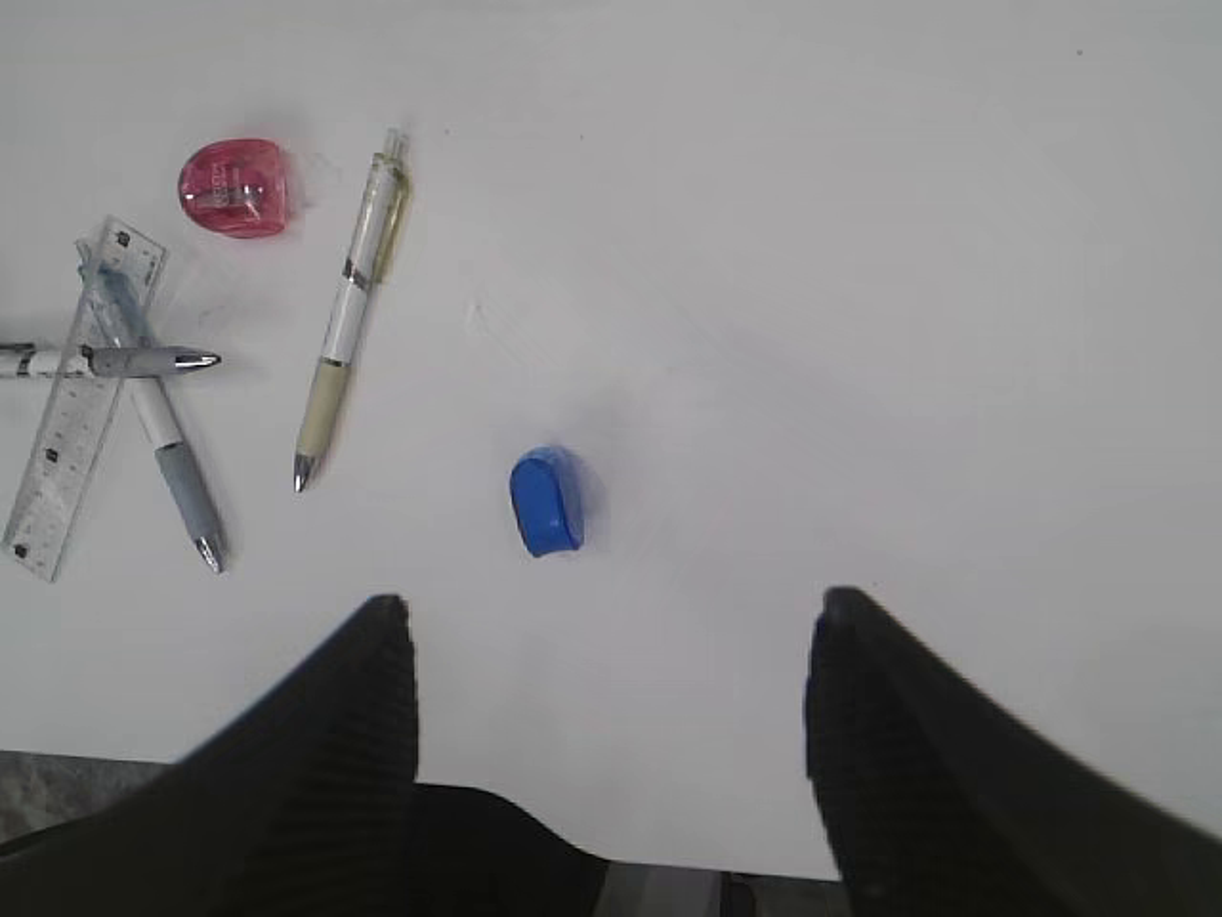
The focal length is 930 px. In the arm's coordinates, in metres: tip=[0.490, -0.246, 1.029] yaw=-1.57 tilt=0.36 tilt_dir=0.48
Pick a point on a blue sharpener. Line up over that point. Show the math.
Blue sharpener: pixel (545, 491)
Spot straight below the gripper: (701, 422)
Error right in the picture ≈ -0.054 m
Error up in the picture ≈ -0.022 m
Picture right, in the arm's axes = (cos(yaw), sin(yaw)) = (cos(-1.57), sin(-1.57)) = (0.001, -1.000)
Picture up, in the arm's axes = (-sin(yaw), cos(yaw)) = (1.000, 0.001)
Move = error right × picture right + error up × picture up = -0.054 × (0.001, -1.000) + (-0.022) × (1.000, 0.001) = (-0.022, 0.054) m
New position = tip + move = (0.490, -0.246) + (-0.022, 0.054) = (0.468, -0.192) m
Length of the move = √((-0.022)² + 0.054²) = 0.058 m
Lined up to begin with (within 0.02 m)? 0.058 ≥ 0.02, so no
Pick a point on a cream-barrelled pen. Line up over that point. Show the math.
Cream-barrelled pen: pixel (384, 199)
Spot straight below the gripper: (701, 422)
Error right in the picture ≈ -0.125 m
Error up in the picture ≈ 0.086 m
Picture right, in the arm's axes = (cos(yaw), sin(yaw)) = (cos(-1.57), sin(-1.57)) = (0.001, -1.000)
Picture up, in the arm's axes = (-sin(yaw), cos(yaw)) = (1.000, 0.001)
Move = error right × picture right + error up × picture up = -0.125 × (0.001, -1.000) + 0.086 × (1.000, 0.001) = (0.086, 0.125) m
New position = tip + move = (0.490, -0.246) + (0.086, 0.125) = (0.576, -0.121) m
Length of the move = √(0.086² + 0.125²) = 0.152 m
Lined up to begin with (within 0.02 m)? 0.152 ≥ 0.02, so no
